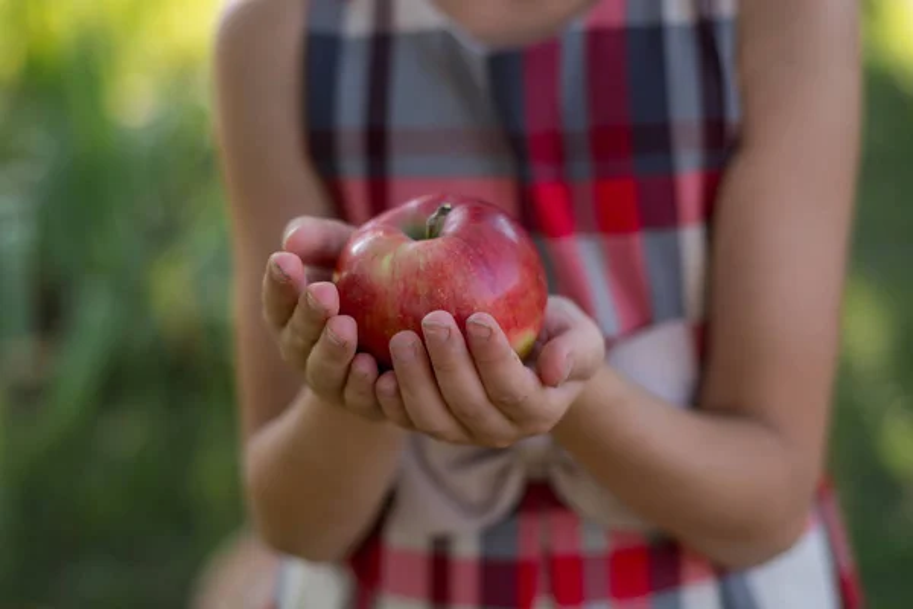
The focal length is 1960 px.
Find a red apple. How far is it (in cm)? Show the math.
Position in the image: (440, 271)
Endpoints: (335, 274), (543, 270)
Size in pixels = sqrt((543 - 335)^2 + (274 - 270)^2) = 208 px
True size ≈ 7.4 cm
Depth = focal length * true size / size in pixels = 1960 * 7.4 / 208 = 69.7 cm
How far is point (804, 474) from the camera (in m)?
0.792
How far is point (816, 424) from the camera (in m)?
0.801
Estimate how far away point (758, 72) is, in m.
0.779
